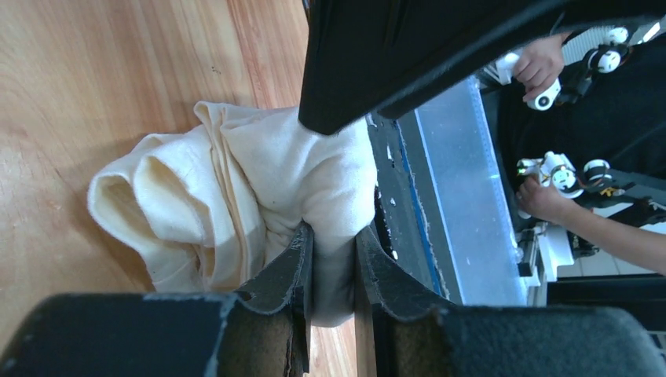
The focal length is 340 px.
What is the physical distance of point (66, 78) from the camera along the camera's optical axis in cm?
10.4

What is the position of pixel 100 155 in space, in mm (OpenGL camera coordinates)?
(-77, 12, -108)

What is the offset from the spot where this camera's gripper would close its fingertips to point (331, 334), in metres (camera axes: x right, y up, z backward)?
(-0.003, -0.060, -0.036)

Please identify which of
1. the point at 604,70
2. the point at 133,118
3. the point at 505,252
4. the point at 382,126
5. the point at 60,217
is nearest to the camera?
the point at 60,217

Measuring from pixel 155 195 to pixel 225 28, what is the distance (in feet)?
0.32

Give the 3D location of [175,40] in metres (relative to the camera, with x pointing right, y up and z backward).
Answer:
(-0.067, 0.062, -0.139)

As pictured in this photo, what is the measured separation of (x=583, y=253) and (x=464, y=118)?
608mm

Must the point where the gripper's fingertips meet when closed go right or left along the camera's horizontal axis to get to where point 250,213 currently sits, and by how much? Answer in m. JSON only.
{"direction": "left", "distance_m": 0.032}

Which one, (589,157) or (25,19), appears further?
(589,157)

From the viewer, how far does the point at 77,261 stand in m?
0.10

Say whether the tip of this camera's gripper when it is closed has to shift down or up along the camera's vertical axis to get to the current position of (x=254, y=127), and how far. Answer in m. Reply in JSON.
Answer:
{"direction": "up", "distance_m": 0.041}

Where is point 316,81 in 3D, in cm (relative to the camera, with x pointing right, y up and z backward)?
(-0.7, 3.4, -10.4)

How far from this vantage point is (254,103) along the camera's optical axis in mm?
170

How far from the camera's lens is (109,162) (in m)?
0.11

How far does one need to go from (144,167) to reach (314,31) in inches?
2.58

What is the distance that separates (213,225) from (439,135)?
0.35 metres

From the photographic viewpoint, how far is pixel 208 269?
124 millimetres

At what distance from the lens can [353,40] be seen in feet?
0.31

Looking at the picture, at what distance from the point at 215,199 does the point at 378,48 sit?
0.07 metres

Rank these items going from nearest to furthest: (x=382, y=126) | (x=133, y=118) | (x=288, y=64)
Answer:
(x=133, y=118), (x=288, y=64), (x=382, y=126)

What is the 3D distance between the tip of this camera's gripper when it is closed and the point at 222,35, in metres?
0.11

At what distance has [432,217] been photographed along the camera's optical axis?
339 millimetres

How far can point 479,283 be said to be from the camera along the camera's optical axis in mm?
437

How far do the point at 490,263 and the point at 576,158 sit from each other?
42.9cm

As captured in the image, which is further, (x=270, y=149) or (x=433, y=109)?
(x=433, y=109)

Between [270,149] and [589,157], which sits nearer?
[270,149]

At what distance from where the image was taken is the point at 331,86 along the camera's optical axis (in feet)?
0.34
